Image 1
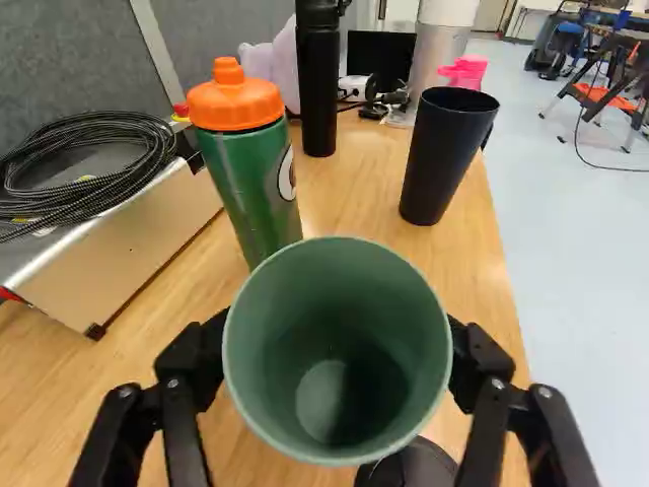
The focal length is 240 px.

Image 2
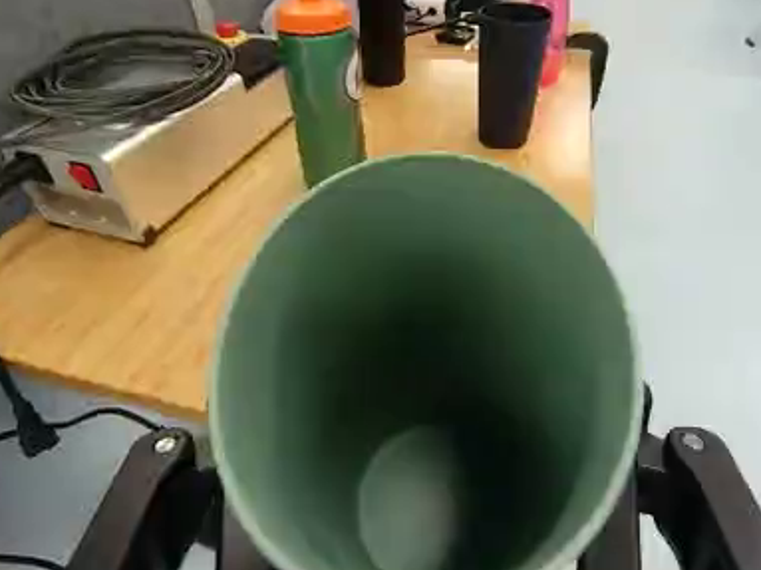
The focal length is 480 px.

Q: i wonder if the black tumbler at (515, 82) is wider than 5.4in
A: Nope
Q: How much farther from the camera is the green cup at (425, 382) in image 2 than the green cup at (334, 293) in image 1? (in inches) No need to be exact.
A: 1in
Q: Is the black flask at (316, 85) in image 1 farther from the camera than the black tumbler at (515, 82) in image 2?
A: Nope
